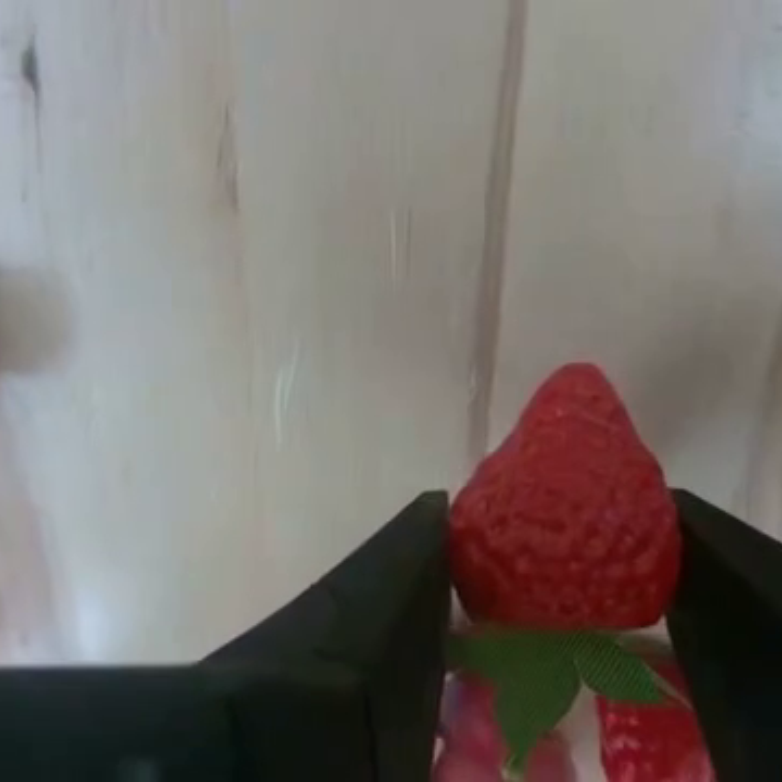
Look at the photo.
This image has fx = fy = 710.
<question>From the wrist camera's point of view, how high or low is the strawberry at pixel <563, 511> relative to the gripper's aim? Report lengths in millimeters.</question>
<answer>up by 14 millimetres</answer>
<question>What's the range from the camera to the strawberry at pixel <563, 511>? Report lengths in millimeters.</question>
<answer>82 millimetres</answer>
